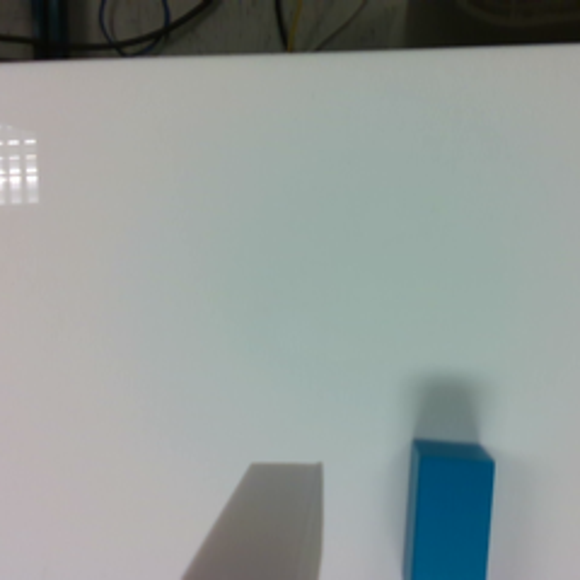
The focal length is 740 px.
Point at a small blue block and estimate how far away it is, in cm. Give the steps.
Position in the image: (453, 474)
Endpoints: (410, 509), (489, 515)
Size in pixels = √((489 − 410)² + (515 − 509)²) = 79 px
Physical size ≈ 3.0 cm
Depth = focal length × physical size / size in pixels = 740 × 3.0 / 79 = 28.1 cm
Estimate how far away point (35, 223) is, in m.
0.31
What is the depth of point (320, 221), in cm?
30.7
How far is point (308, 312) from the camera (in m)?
0.31
